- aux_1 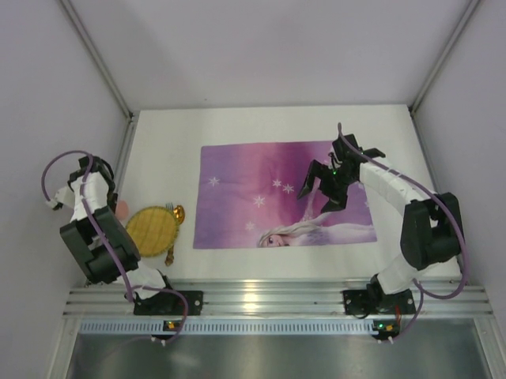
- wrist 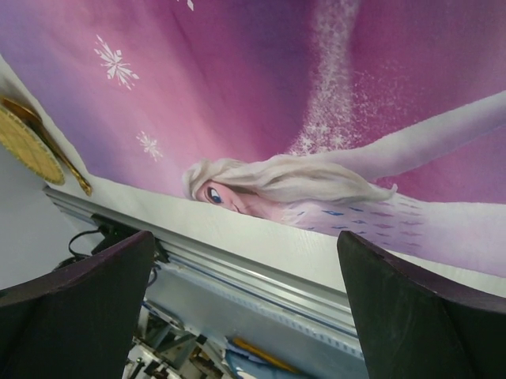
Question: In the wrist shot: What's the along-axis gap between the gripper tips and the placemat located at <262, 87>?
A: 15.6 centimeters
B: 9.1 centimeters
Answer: B: 9.1 centimeters

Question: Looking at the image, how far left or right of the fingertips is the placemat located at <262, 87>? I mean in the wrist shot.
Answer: 1.0 centimeters right

